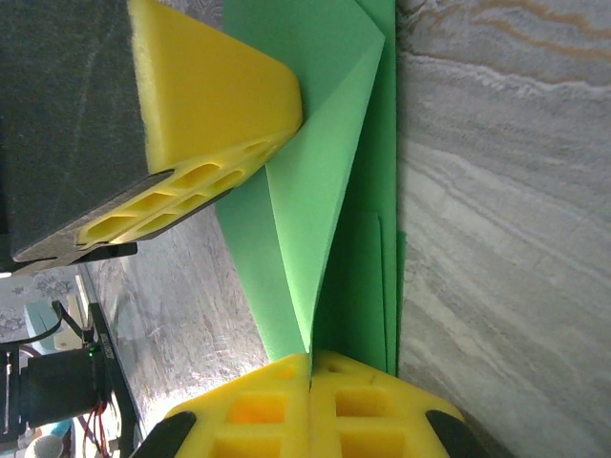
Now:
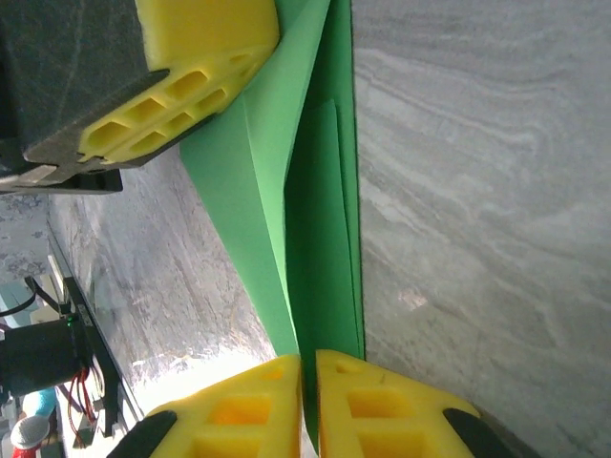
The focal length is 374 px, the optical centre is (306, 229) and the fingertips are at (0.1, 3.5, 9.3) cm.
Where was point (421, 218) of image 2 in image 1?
[508, 361]
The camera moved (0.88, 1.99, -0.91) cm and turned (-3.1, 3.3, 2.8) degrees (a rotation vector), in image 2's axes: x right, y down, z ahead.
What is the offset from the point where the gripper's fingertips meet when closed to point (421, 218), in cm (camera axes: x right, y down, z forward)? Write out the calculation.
Same point in image 1: (508, 361)
Lens distortion: small
With the camera's turn undone = (508, 361) rotated by (3.1, -3.3, -2.8) degrees = (483, 326)
Shift in y = 326 − 218 = 108 px
Pixels from centre = 326 − 229 = 97 px
Depth = (focal length × move down − pixels from centre × move ahead) / shift = (374 × 1.99 − 97 × (-0.91)) / 108 = (744.26 − (-88.27)) / 108 = 832.53 / 108 = 7.7 cm
Right of the camera = (x − centre x) × depth / focal length = (421 − 306) × 7.7 / 374 = 2.4 cm
Down from the camera = (y − centre y) × depth / focal length = (218 − 229) × 7.7 / 374 = -0.2 cm
From the fingertips = (right, down, depth) − fingertips = (2.4, -0.2, 7.7) − (0.1, 3.5, 9.3) = (2.3, -3.7, -1.6) cm
Would closing now pinch that exact spot? no
